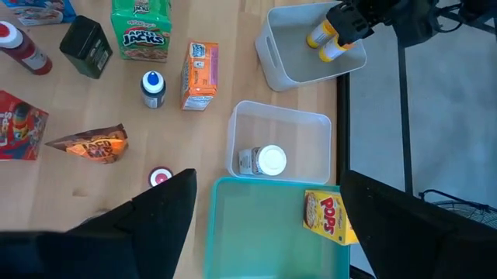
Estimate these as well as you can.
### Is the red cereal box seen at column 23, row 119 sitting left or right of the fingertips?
Left, no doubt.

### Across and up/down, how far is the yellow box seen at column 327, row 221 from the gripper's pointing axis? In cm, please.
Aligning the claw with the yellow box seen at column 327, row 221 in the gripper's own frame takes 12 centimetres to the right and 23 centimetres down.

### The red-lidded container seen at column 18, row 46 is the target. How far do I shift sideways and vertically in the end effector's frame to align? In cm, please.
The in-plane displacement from the gripper axis to the red-lidded container seen at column 18, row 46 amounts to 29 centimetres to the left and 5 centimetres up.

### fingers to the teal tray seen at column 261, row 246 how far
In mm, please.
The teal tray seen at column 261, row 246 is 397 millimetres away.

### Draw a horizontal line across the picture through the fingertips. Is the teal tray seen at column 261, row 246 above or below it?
The teal tray seen at column 261, row 246 appears below the fingertips in the picture.

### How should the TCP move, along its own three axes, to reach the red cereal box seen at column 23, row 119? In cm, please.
In the end effector's own frame, reaching the red cereal box seen at column 23, row 119 takes a move of 29 centimetres to the left, 3 centimetres down and 21 centimetres forward.

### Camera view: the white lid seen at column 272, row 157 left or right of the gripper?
I'd say right.

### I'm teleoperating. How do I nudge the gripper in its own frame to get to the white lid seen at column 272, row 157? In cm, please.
In the tool frame, the offset from the fingertips to the white lid seen at column 272, row 157 is 3 centimetres to the right, 10 centimetres down and 24 centimetres forward.

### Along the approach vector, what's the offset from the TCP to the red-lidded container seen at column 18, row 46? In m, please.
It's 0.23 metres.

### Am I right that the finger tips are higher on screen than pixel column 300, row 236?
Yes.

